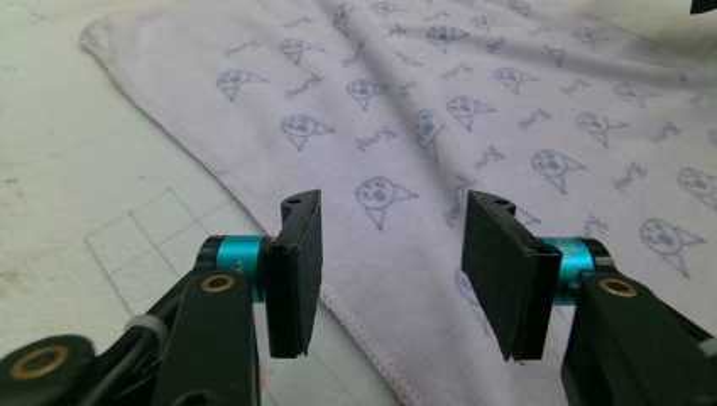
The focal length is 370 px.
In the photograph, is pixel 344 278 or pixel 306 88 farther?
pixel 306 88

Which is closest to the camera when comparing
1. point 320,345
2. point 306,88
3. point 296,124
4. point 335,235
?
point 320,345

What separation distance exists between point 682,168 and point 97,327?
30.1cm

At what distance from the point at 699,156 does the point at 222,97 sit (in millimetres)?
289

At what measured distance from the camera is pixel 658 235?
17.6 centimetres

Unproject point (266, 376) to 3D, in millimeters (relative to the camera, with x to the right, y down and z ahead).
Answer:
(-31, 59, 124)

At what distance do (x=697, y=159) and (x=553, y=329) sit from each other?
17.4 centimetres

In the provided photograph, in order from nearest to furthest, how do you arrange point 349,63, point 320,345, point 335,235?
1. point 320,345
2. point 335,235
3. point 349,63

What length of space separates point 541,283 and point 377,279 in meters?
0.085

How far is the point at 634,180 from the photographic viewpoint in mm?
201

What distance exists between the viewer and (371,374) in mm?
127

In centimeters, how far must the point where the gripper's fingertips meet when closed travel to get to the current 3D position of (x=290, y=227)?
3.9

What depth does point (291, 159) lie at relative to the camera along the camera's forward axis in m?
0.190

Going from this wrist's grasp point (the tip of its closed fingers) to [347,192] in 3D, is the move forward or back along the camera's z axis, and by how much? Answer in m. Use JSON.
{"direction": "forward", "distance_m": 0.066}

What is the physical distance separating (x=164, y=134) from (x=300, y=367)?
0.468ft

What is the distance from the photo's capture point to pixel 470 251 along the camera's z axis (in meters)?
0.104

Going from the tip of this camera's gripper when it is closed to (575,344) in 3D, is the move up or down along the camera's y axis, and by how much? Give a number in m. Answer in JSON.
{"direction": "down", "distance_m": 0.021}

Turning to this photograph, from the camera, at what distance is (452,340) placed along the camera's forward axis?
0.136 meters

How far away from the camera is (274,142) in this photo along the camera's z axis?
197 mm

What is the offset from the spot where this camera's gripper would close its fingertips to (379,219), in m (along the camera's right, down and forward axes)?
(0.000, 0.001, 0.057)

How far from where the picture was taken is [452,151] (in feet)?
0.666

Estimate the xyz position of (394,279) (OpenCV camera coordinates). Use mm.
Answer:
(16, 32, 150)

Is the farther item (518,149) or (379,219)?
(518,149)

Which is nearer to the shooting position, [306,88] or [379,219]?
[379,219]

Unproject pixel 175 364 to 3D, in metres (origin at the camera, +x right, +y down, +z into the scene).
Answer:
(-0.026, 0.023, 0.051)

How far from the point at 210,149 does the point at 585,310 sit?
17.7cm

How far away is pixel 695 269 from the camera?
6.48 inches
